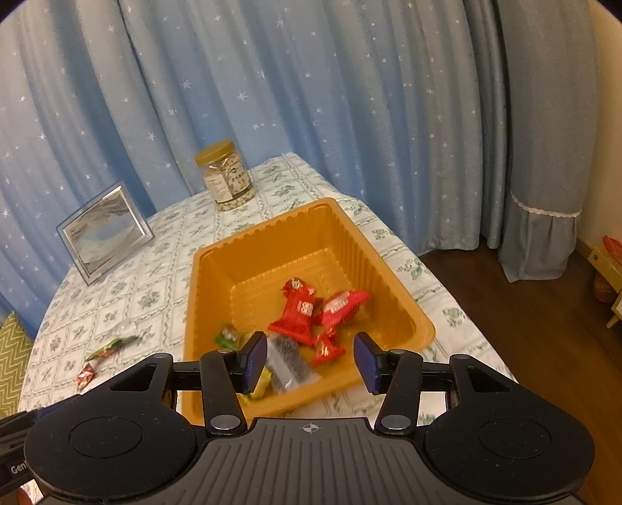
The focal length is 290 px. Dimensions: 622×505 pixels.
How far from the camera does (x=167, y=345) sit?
368 millimetres

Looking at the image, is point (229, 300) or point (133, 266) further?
point (133, 266)

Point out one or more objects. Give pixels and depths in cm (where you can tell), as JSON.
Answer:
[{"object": "orange plastic tray", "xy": [272, 233], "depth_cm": 40.5}, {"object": "small red candy", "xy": [86, 375], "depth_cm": 34.4}, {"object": "clear packet", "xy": [286, 357]}, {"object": "green packet", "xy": [113, 346], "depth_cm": 37.6}]

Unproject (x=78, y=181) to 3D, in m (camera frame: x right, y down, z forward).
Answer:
(-0.754, -0.287, 0.698)

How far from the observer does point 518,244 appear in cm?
105.7

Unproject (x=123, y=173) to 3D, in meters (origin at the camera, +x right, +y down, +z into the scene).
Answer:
(-0.603, -0.311, 0.773)

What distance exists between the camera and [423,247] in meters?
1.393

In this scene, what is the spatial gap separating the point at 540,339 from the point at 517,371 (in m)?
0.193

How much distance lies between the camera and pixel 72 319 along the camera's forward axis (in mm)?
495

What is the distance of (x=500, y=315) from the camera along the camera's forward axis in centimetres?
104.8

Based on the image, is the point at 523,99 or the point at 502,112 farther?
the point at 502,112

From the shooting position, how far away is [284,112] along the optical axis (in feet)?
2.603

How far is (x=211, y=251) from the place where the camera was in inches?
15.69

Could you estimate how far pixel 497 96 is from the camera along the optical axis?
80.9 centimetres

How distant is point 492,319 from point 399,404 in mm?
1250

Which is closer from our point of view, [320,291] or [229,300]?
[320,291]

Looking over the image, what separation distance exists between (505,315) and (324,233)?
1060 mm

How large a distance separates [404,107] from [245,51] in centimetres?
59.6
